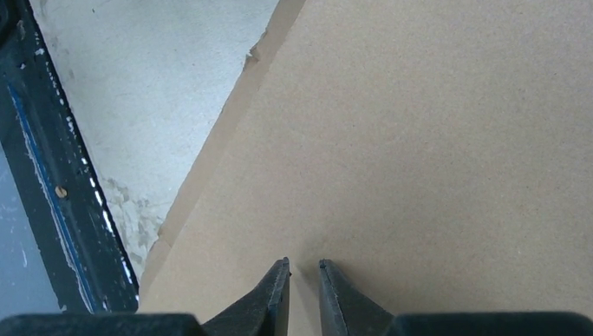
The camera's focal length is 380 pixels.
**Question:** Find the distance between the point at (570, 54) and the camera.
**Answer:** The camera is 102 millimetres from the point at (570, 54).

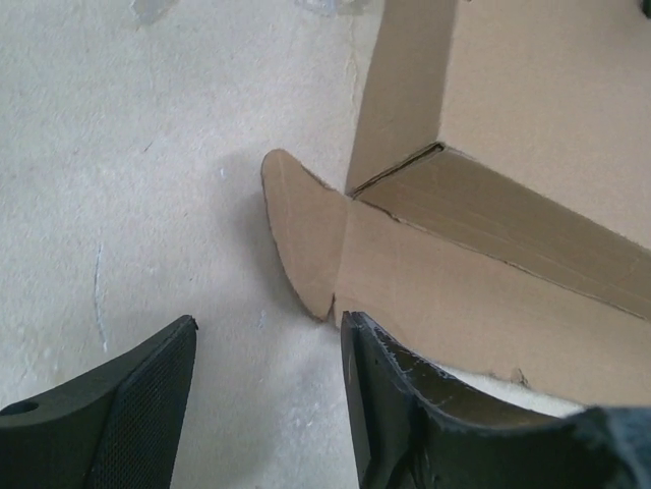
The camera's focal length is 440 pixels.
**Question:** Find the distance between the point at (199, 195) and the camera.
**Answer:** The camera is 167 millimetres from the point at (199, 195).

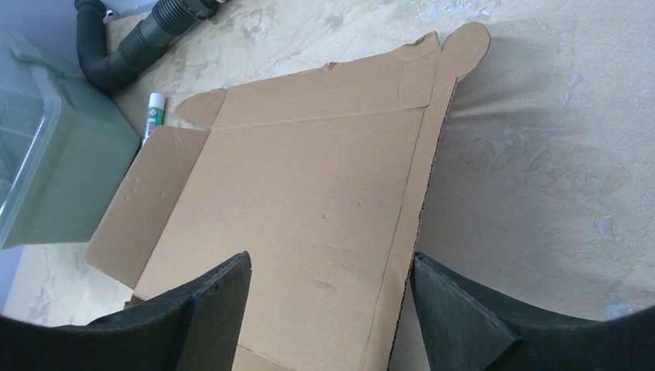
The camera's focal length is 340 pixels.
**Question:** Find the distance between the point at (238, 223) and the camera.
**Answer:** The camera is 284 millimetres from the point at (238, 223).

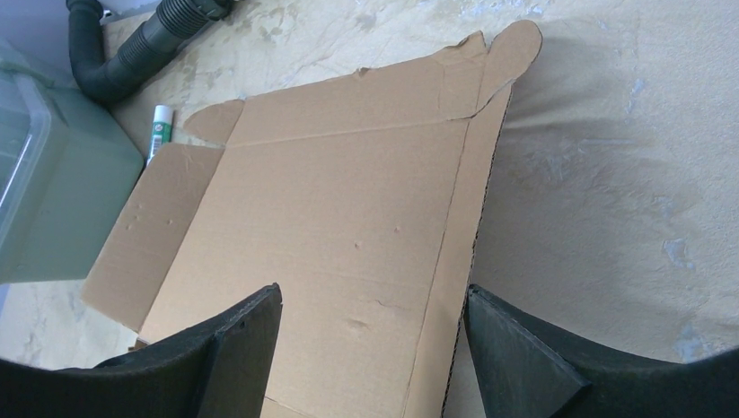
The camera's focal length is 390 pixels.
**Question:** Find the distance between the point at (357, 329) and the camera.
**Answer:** The camera is 210 millimetres from the point at (357, 329).

